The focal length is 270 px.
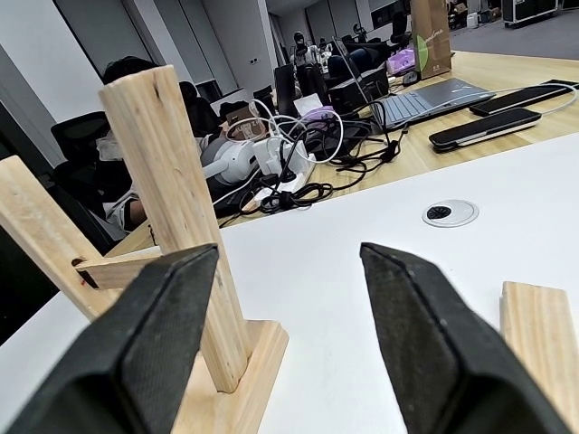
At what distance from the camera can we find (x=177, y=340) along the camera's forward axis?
0.072 metres

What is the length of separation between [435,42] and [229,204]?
3.395 feet

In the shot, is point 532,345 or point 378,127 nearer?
point 532,345

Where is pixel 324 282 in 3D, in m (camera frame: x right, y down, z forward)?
(0.040, 0.057, 0.313)

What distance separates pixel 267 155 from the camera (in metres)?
0.632

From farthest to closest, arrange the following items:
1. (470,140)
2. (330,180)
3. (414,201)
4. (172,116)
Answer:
(330,180) > (470,140) > (414,201) > (172,116)

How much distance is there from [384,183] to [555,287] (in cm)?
29.8

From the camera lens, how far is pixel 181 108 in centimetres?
14.2

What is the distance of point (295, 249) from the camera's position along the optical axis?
1.285 ft

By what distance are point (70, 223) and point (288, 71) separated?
90.6 centimetres

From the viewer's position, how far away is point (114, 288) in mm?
242

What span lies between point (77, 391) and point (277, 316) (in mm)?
257

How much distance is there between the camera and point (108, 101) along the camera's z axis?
0.388 ft

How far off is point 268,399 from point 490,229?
0.274 meters

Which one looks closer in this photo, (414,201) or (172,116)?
(172,116)

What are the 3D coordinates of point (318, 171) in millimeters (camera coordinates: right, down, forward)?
(71, -146, 648)

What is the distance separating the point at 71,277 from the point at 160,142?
17.1 cm

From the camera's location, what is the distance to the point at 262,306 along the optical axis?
1.045 ft

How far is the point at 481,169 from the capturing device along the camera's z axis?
0.386 meters

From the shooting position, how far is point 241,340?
216 mm

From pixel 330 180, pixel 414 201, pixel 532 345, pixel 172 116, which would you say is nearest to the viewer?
pixel 172 116

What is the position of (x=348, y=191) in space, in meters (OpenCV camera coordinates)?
(0.110, -0.077, 0.506)

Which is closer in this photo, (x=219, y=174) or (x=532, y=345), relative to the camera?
(x=532, y=345)
